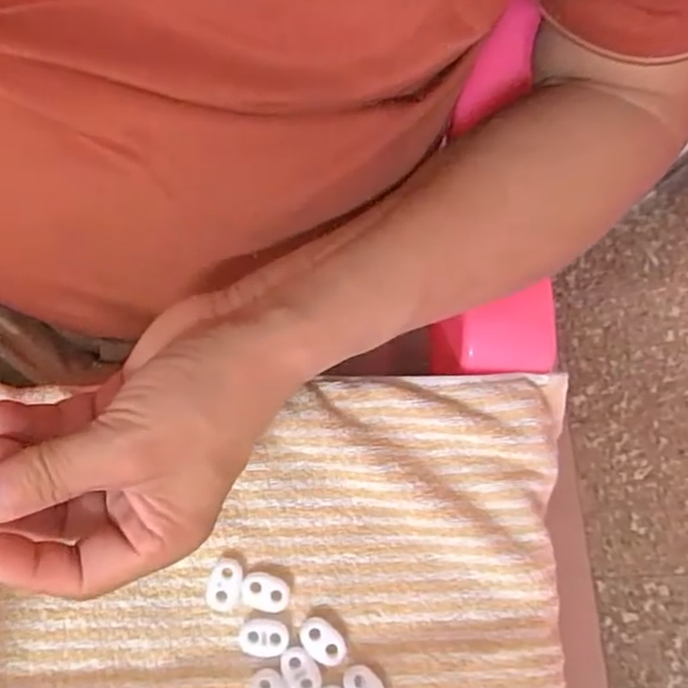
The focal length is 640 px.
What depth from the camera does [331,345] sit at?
249 millimetres

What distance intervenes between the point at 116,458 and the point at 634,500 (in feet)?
2.553

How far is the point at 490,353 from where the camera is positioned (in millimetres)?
369

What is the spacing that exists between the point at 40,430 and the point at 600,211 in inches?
10.18

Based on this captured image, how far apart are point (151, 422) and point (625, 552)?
2.544 feet

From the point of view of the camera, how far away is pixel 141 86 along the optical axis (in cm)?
24.6

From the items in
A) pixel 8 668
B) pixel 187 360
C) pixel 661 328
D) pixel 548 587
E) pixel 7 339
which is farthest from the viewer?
pixel 661 328

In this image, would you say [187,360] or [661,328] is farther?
[661,328]

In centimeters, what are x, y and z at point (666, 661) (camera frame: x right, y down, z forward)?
(37.9, 37.4, 81.0)

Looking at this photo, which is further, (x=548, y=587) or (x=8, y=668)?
(x=548, y=587)

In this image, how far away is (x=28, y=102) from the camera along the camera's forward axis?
248mm

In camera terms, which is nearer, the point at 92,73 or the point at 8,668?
the point at 92,73

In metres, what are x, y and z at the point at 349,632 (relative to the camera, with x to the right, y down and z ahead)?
(0.002, 0.133, 0.304)

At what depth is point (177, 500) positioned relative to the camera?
23.6 centimetres

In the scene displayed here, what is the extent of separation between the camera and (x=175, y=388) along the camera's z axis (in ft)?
0.724

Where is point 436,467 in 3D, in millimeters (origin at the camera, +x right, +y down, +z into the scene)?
(45, 60, 323)

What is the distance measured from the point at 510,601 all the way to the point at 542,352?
124 millimetres

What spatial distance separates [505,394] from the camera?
32.8cm

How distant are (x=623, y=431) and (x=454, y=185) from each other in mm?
670

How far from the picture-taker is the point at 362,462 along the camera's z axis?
0.313 meters

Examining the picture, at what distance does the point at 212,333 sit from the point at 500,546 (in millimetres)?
179

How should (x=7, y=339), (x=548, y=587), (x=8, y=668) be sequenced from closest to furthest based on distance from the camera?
(x=8, y=668), (x=548, y=587), (x=7, y=339)

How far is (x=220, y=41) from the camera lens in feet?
0.772
